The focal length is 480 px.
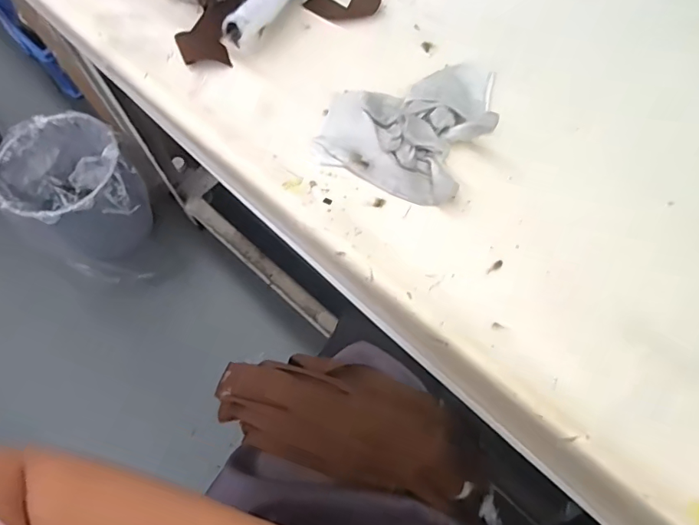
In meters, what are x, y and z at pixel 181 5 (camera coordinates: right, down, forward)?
(-0.190, -0.290, 0.546)

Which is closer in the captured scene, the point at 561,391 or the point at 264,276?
the point at 561,391

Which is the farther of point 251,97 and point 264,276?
point 264,276

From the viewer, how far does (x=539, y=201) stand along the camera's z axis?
411 millimetres

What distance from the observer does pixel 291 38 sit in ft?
1.65

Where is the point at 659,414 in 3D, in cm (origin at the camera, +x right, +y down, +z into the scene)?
(21.7, 10.6, 33.7)

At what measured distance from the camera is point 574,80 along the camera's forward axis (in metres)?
0.47

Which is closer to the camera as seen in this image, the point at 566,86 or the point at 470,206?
the point at 470,206

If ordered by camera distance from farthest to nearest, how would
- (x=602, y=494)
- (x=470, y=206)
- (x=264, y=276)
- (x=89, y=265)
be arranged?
(x=89, y=265), (x=264, y=276), (x=470, y=206), (x=602, y=494)

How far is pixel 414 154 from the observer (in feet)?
1.36

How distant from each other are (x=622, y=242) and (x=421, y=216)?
16.0cm

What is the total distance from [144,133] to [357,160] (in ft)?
2.41

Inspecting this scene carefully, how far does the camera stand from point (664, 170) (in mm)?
419

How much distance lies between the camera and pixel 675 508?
0.32 metres

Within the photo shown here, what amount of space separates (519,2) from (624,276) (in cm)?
31.5

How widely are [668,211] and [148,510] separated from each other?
43.5cm

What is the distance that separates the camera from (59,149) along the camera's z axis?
116.4 centimetres

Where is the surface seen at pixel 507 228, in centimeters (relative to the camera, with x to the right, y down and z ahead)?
(13.1, -2.8, 40.2)

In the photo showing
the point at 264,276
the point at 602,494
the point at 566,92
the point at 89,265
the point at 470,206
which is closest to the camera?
the point at 602,494

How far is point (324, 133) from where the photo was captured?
445mm

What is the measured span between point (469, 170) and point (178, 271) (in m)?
1.09

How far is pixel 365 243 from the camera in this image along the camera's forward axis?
399 mm

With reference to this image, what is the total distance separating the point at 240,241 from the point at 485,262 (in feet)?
2.75
